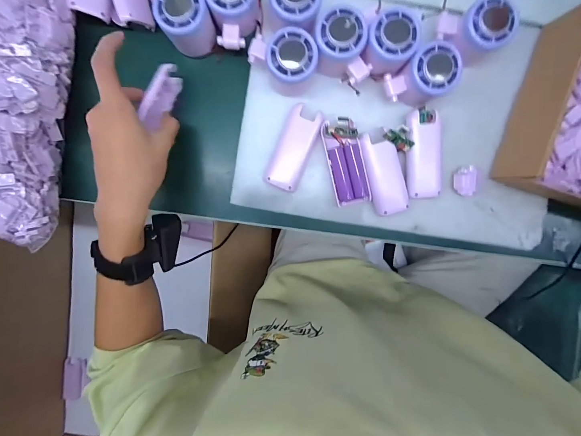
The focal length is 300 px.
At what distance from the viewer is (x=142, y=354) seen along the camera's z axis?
308mm

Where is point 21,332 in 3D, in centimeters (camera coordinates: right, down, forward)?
(-53.0, 22.6, 59.4)

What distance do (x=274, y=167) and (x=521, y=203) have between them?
1.077 ft

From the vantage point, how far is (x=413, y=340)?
1.042ft

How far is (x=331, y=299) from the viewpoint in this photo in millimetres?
407

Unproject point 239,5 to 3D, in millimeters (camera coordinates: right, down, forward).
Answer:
(-54, -228, 321)

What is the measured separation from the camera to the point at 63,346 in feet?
2.23

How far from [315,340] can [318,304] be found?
0.300 feet

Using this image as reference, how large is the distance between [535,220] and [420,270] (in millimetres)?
243

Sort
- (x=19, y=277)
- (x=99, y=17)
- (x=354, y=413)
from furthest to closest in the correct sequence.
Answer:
(x=19, y=277) > (x=99, y=17) > (x=354, y=413)

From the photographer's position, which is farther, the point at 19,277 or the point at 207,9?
the point at 19,277

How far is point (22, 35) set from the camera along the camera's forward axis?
0.999 ft

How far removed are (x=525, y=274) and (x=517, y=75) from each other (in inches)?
14.57

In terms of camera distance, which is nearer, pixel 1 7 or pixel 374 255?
pixel 1 7

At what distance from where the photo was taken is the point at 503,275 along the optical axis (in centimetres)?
55.0

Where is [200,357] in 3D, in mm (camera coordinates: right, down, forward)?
(-101, 156, 336)

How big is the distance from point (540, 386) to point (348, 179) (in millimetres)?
260

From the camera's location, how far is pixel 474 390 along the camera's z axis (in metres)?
0.25

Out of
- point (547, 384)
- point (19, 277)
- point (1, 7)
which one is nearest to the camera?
point (547, 384)

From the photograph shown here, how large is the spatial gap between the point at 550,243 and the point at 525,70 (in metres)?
0.23

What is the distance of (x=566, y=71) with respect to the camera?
316mm

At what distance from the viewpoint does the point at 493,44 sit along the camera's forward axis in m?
0.32
